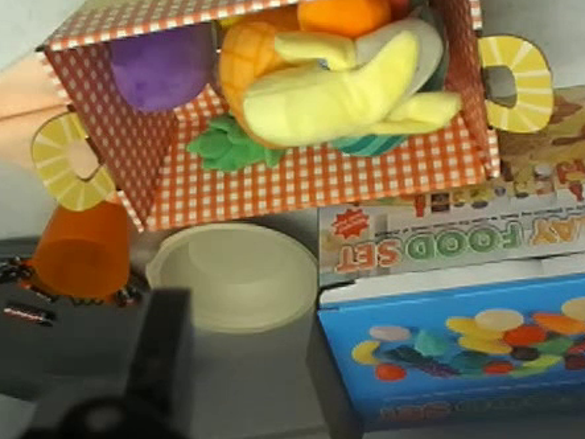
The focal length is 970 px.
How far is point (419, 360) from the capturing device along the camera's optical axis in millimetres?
703

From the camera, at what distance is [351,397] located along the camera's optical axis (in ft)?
2.455

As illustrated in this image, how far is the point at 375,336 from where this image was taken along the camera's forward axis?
2.229ft

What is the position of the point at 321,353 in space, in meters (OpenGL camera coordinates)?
(0.020, -0.096, -0.698)

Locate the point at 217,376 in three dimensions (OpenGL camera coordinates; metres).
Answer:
(-0.078, -0.162, -1.003)

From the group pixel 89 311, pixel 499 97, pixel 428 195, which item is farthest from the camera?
pixel 89 311

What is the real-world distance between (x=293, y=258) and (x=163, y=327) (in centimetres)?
72.4

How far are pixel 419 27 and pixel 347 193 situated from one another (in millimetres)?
163

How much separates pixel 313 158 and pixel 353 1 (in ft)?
0.520

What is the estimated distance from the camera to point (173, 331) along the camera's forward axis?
5.47 inches

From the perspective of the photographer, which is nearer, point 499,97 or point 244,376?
point 499,97

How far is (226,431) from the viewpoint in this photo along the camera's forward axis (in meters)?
0.962

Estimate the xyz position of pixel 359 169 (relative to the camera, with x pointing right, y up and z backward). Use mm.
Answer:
(48, 35, -693)

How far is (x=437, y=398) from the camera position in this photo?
75.2 cm

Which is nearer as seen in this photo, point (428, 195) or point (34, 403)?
point (428, 195)

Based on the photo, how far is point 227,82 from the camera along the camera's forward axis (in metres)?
0.636

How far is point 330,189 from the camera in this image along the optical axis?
2.272 ft

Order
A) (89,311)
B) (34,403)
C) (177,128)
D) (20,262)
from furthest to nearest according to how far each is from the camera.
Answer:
(34,403), (89,311), (20,262), (177,128)

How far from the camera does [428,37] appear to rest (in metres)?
0.556

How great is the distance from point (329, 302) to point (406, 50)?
193 mm

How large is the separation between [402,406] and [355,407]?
0.118 feet

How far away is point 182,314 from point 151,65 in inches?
20.02

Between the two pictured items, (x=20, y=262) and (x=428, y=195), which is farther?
(x=20, y=262)
